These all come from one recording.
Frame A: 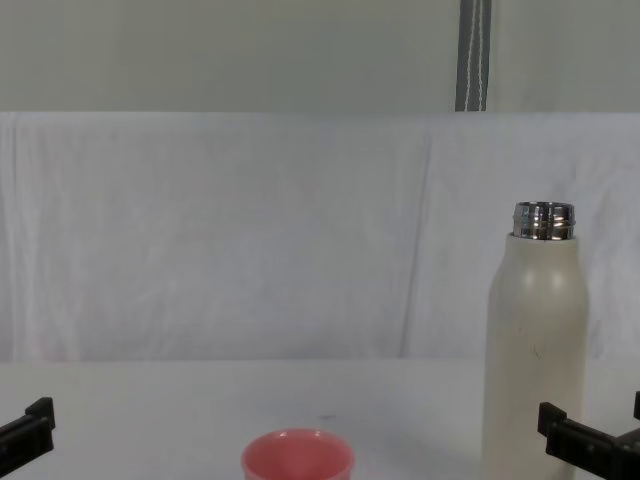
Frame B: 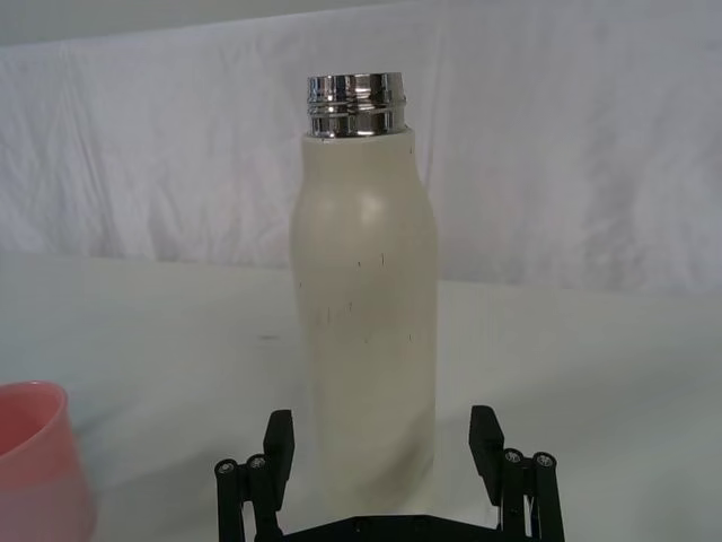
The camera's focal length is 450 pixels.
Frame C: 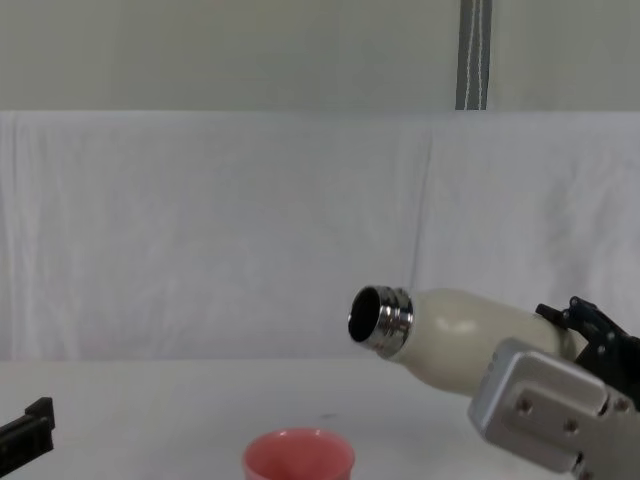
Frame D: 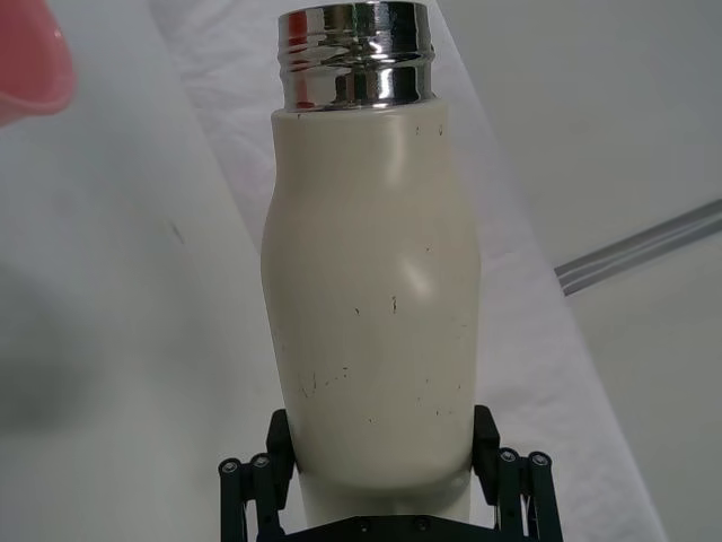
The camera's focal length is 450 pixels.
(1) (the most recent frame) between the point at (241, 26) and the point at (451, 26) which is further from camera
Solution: The point at (451, 26) is more distant.
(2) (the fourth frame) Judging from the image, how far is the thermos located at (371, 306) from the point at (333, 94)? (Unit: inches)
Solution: Close to 2.2 in.
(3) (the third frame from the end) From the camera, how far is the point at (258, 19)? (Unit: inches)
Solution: Estimated at 21.3 in.
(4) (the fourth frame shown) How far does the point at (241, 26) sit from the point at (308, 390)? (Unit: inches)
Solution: 21.1 in
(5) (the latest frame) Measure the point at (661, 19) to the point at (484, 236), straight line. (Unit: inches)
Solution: ~18.2 in
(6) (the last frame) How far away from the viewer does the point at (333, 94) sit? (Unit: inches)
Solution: Looks like 4.3 in.
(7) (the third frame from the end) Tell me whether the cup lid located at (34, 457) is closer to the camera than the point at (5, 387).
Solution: Yep.
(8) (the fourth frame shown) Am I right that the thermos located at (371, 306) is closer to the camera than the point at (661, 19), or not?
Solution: Yep.
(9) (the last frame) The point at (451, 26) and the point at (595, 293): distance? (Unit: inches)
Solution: Approximately 18.7 in.
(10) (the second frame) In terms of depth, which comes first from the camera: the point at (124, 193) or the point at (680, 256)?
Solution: That's the point at (680, 256).
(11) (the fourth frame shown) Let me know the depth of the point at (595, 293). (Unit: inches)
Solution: 28.8 in from the camera.
